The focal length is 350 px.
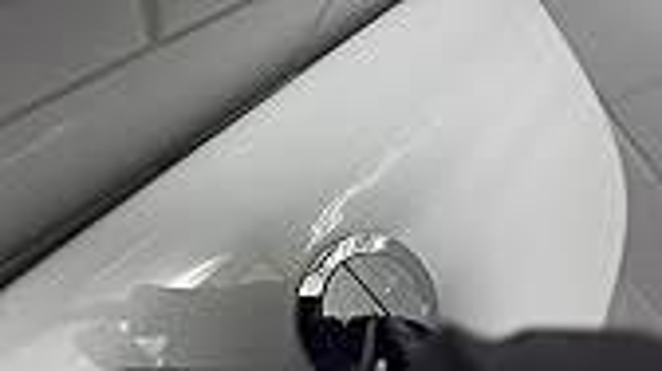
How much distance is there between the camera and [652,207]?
12.18 inches

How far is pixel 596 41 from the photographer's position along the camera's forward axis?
0.887ft

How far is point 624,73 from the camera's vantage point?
0.886ft

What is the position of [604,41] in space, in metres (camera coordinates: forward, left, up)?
(0.268, -0.213, 0.117)

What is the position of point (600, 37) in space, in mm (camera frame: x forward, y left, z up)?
(268, -210, 121)

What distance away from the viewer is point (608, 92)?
284 mm

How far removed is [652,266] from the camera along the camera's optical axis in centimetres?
33.8

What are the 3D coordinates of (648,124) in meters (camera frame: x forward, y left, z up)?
(0.278, -0.256, 0.056)

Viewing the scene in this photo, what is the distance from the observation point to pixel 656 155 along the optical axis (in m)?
0.287

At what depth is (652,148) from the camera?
0.286m

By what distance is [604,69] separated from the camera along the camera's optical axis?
0.277m

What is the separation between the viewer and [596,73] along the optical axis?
282 mm
